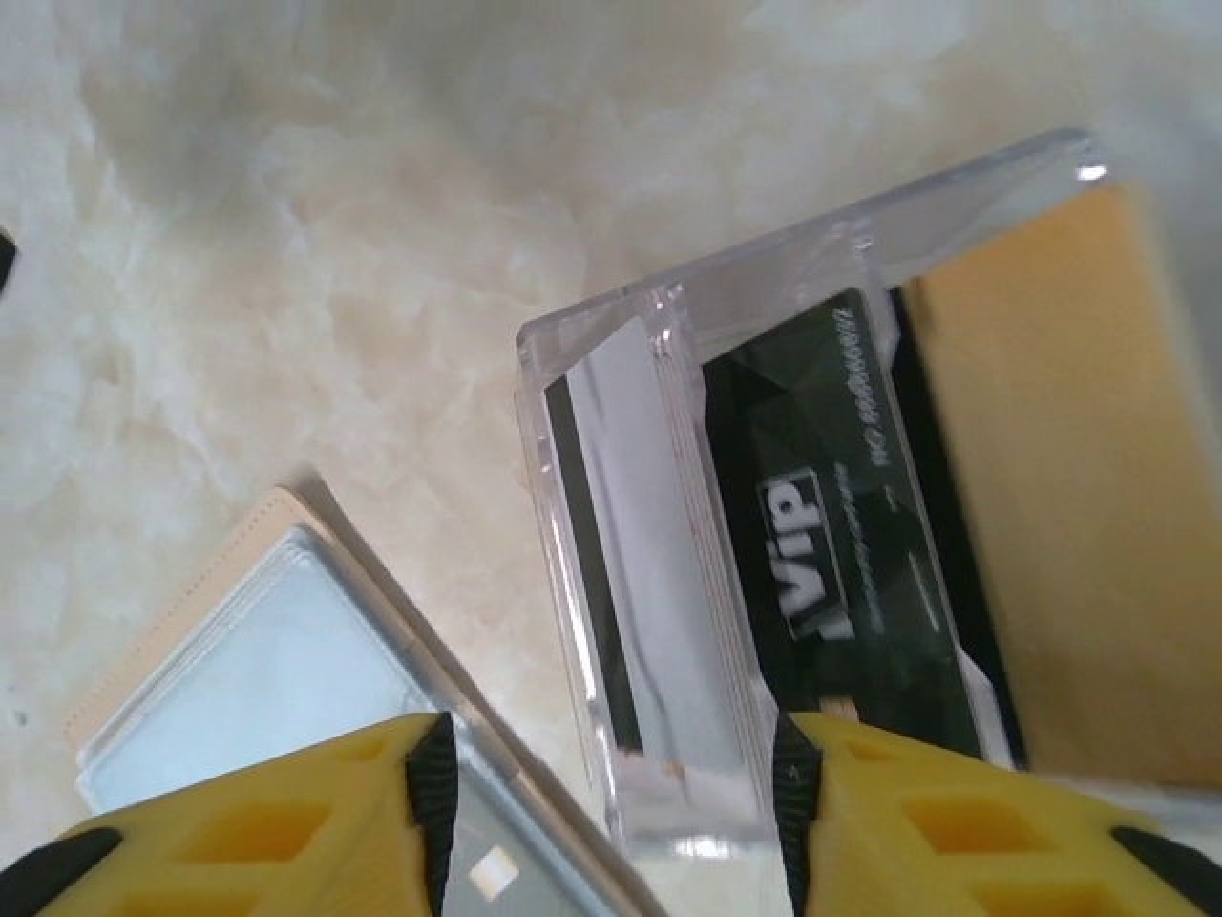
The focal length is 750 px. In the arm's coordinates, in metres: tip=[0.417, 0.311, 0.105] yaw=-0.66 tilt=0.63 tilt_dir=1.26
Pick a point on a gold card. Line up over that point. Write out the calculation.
Gold card: pixel (1070, 497)
Where the gripper would land: (678, 690)
Offset right in the image ≈ 0.063 m
Offset up in the image ≈ 0.033 m
Image right, in the arm's axes = (cos(yaw), sin(yaw)) = (cos(-0.66), sin(-0.66)) = (0.790, -0.613)
Image up, in the arm's axes = (-sin(yaw), cos(yaw)) = (0.613, 0.790)
Move = offset right × image right + offset up × image up = 0.063 × (0.790, -0.613) + 0.033 × (0.613, 0.790) = (0.070, -0.013) m
Goal = tip + move = (0.417, 0.311) + (0.070, -0.013) = (0.487, 0.298) m
Distance to move = √(0.070² + (-0.013)²) = 0.071 m
Lined up to begin with (within 0.02 m)? 0.071 ≥ 0.02, so no
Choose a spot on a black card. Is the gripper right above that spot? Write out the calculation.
Black card: pixel (820, 516)
Where the gripper would land: (678, 690)
Offset right in the image ≈ 0.027 m
Offset up in the image ≈ 0.032 m
Image right, in the arm's axes = (cos(yaw), sin(yaw)) = (cos(-0.66), sin(-0.66)) = (0.790, -0.613)
Image up, in the arm's axes = (-sin(yaw), cos(yaw)) = (0.613, 0.790)
Move = offset right × image right + offset up × image up = 0.027 × (0.790, -0.613) + 0.032 × (0.613, 0.790) = (0.041, 0.009) m
Goal = tip + move = (0.417, 0.311) + (0.041, 0.009) = (0.458, 0.320) m
Distance to move = √(0.041² + 0.009²) = 0.042 m
Lined up (within 0.02 m)? 0.042 ≥ 0.02, so no
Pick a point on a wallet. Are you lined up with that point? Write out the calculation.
Wallet: pixel (268, 667)
Where the gripper would land: (678, 690)
Offset right in the image ≈ -0.118 m
Offset up in the image ≈ -0.004 m
Image right, in the arm's axes = (cos(yaw), sin(yaw)) = (cos(-0.66), sin(-0.66)) = (0.790, -0.613)
Image up, in the arm's axes = (-sin(yaw), cos(yaw)) = (0.613, 0.790)
Move = offset right × image right + offset up × image up = -0.118 × (0.790, -0.613) + (-0.004) × (0.613, 0.790) = (-0.096, 0.069) m
Goal = tip + move = (0.417, 0.311) + (-0.096, 0.069) = (0.321, 0.380) m
Distance to move = √((-0.096)² + 0.069²) = 0.118 m
Lined up (within 0.02 m)? 0.118 ≥ 0.02, so no
